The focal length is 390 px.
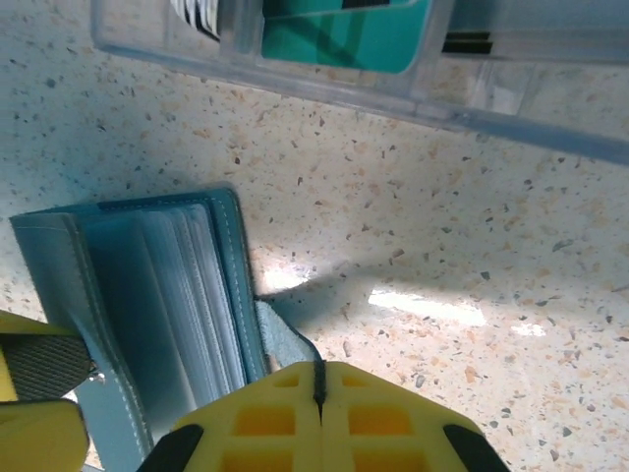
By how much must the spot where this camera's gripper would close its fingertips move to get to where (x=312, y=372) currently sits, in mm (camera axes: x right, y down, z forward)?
(-2, -6, -10)

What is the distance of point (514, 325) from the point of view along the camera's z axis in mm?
115

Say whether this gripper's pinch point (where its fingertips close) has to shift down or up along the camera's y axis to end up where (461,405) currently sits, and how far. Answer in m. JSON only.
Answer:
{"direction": "down", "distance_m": 0.021}

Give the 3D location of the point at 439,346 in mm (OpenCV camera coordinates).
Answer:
(40, 34, 124)

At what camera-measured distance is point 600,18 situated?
0.288 ft

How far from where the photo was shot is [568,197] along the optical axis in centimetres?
10.0

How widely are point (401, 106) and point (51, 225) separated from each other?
4.09 inches

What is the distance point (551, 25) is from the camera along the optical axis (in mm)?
91

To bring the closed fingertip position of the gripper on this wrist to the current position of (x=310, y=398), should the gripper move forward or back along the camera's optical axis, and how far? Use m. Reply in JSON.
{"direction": "back", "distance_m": 0.022}

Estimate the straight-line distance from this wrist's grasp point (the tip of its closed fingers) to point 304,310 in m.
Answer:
0.043

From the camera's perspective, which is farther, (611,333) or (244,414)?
(611,333)

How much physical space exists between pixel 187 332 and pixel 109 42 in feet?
0.327

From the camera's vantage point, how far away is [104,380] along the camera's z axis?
4.58 inches

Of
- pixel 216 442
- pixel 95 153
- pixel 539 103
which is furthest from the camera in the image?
pixel 95 153

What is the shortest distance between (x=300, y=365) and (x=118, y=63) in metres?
0.114

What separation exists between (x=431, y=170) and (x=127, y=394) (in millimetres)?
108

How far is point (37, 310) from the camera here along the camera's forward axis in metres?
0.176

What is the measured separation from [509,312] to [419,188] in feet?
0.151

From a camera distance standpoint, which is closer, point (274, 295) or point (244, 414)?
point (244, 414)

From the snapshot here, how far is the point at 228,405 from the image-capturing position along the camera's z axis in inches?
2.71

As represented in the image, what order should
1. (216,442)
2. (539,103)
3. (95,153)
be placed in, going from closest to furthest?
(216,442), (539,103), (95,153)

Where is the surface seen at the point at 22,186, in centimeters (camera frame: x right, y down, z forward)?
(-12.0, -2.2, 15.6)

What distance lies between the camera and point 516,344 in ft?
0.382

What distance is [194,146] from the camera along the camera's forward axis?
12.8 cm

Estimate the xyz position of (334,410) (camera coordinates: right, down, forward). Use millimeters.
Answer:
(3, 30, 67)

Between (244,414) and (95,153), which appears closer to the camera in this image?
(244,414)

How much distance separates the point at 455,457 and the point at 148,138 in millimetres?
128
